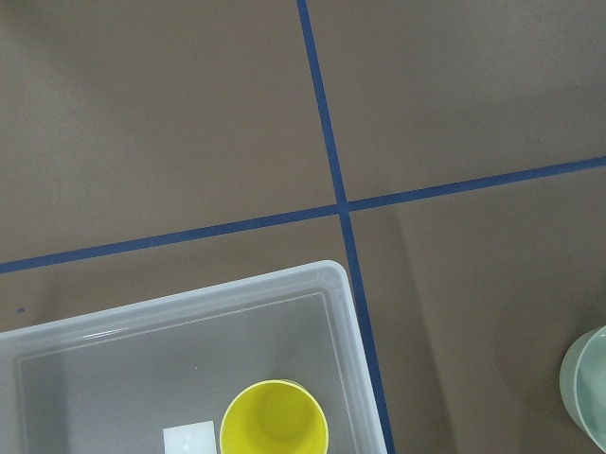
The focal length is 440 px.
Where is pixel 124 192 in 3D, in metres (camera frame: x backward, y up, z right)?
(-0.437, 0.037, -0.177)

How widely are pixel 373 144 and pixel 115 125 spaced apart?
26.4cm

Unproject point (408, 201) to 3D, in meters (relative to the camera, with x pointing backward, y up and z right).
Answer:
(-0.428, 0.027, 0.102)

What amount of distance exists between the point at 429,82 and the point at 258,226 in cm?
22.9

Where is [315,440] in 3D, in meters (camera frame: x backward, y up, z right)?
(-0.347, -0.167, 0.010)

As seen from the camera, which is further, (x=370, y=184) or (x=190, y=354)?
(x=370, y=184)

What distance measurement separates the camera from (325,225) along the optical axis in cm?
42.6

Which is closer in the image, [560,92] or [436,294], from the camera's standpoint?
[436,294]

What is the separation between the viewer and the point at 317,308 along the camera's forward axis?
410 millimetres

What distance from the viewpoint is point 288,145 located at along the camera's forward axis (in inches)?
17.40

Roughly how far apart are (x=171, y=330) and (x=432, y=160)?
29.9cm

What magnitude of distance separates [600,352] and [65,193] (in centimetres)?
52.8

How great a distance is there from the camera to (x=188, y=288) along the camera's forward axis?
417 millimetres

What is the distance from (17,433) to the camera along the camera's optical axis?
39.5cm

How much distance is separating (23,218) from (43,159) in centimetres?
6.2

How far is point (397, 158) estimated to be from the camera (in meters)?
0.437

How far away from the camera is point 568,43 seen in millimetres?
455

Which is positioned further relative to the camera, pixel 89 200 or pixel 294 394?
pixel 89 200

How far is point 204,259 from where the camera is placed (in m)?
0.422

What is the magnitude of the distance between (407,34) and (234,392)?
397 mm

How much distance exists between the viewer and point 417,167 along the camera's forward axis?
434 mm
